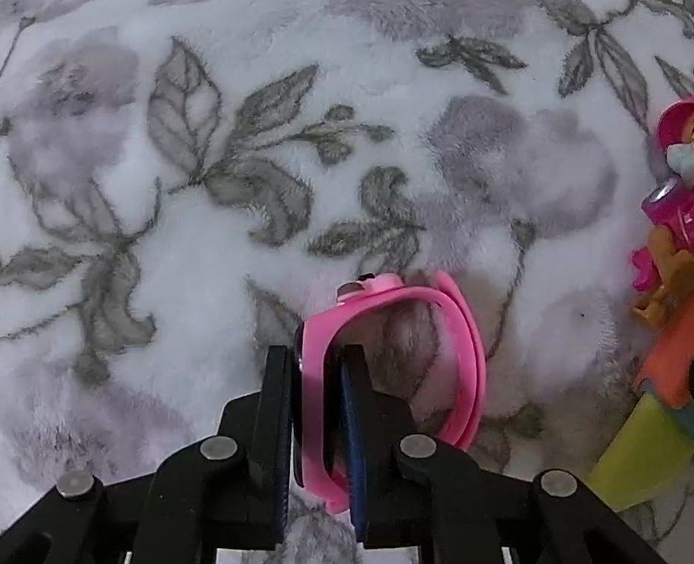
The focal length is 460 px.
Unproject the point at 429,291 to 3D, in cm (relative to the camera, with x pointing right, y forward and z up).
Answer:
(2.2, 12.3, -0.3)

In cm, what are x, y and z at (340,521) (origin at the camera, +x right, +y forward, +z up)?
(-0.1, 12.5, -7.1)

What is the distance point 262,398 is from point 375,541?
42mm

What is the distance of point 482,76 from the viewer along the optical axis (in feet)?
0.448

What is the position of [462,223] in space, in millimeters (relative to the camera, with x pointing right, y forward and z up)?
(34, 132, 17)

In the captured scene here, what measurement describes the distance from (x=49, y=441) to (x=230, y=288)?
83 millimetres

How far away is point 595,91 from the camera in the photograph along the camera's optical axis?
136 mm

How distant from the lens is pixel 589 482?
11.9cm

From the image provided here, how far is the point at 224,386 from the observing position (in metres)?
0.127

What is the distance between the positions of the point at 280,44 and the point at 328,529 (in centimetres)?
15.3

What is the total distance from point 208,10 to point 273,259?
94 mm

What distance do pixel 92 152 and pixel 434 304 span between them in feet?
0.393

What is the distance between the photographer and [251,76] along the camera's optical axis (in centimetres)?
13.5

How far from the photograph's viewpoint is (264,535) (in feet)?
0.230

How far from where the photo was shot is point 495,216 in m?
0.133

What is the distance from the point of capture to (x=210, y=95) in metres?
0.134

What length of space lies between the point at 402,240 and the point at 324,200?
0.025m

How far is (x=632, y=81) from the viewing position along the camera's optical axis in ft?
0.449
